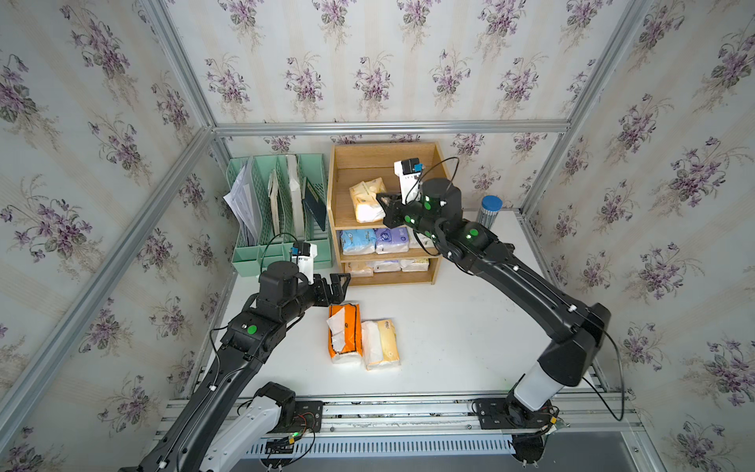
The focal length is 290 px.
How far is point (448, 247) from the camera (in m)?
0.520
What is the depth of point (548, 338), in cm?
46.9
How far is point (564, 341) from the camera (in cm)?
44.3
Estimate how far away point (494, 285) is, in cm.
51.8
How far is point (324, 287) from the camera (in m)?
0.614
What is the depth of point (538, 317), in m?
0.525
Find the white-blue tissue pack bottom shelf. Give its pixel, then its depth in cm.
(388, 265), 97.9 cm
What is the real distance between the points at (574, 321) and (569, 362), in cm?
6.5
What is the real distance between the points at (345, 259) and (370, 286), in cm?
18.3
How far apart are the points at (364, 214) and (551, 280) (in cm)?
80.4
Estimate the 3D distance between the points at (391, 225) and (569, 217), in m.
0.759
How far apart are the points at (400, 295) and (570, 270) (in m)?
0.617
